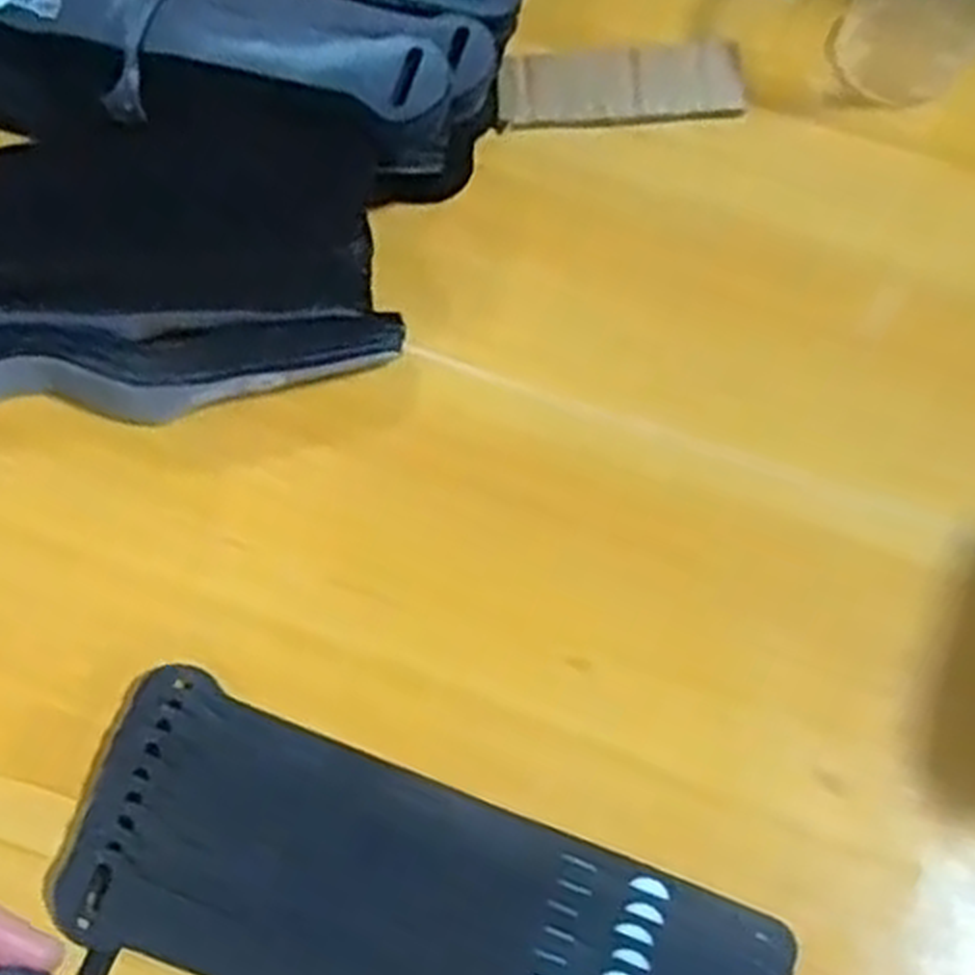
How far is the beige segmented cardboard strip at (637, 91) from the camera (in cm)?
42.6
